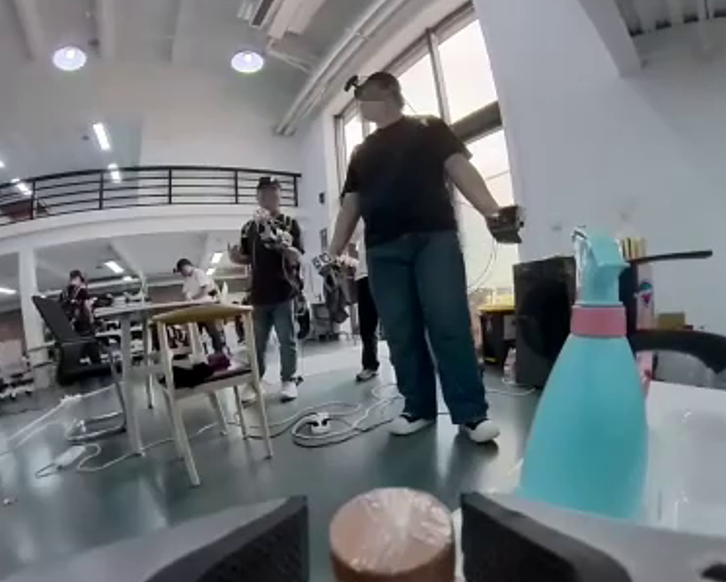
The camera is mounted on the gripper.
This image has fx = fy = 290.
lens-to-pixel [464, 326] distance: 1.22 m
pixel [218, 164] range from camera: 5.48 m
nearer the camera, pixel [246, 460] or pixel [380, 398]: pixel [246, 460]
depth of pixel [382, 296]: 1.39 m
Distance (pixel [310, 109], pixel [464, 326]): 6.05 m
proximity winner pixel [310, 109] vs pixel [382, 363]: pixel [382, 363]
